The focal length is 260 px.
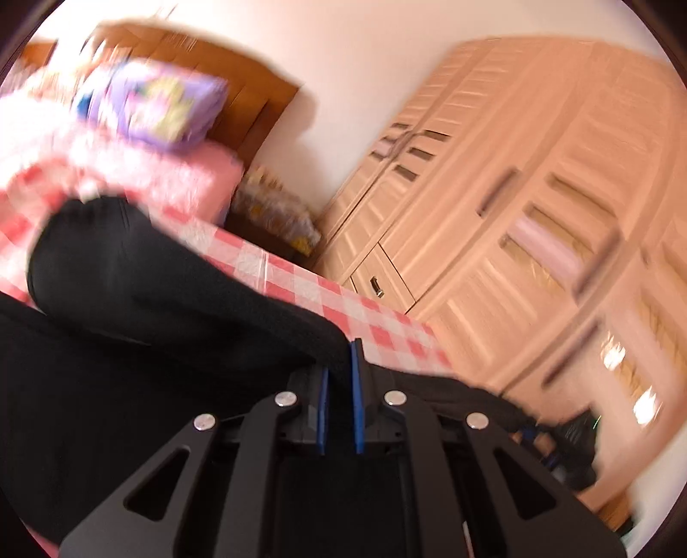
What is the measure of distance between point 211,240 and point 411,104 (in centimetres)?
159.1

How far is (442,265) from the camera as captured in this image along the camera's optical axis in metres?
0.807

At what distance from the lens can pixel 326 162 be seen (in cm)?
164.2

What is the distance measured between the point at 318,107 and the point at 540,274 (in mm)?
1544

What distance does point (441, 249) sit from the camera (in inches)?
32.77

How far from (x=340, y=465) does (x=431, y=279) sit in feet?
2.402

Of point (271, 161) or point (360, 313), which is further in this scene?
point (271, 161)

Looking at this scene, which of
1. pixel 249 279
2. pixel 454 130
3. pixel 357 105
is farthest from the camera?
pixel 357 105

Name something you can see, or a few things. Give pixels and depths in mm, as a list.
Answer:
- fluffy pink blanket [172, 176]: 716 mm
- pink-and-white checked sheet [344, 309]: 525 mm
- pale wooden wardrobe [515, 206]: 631 mm
- purple patterned pillow [159, 103]: 657 mm
- brown wooden headboard [241, 86]: 1112 mm

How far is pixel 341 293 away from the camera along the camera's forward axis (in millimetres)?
572

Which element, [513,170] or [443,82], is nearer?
[513,170]

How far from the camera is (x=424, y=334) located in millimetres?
683

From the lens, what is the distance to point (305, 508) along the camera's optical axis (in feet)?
0.452

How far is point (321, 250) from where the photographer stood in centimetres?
159.9

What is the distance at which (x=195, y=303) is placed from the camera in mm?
119

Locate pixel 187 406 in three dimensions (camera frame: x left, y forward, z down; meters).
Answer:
(0.093, 0.126, 0.073)

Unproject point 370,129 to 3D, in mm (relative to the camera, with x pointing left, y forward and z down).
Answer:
(-185, 1557, -1034)

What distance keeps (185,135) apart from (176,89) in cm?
22.3
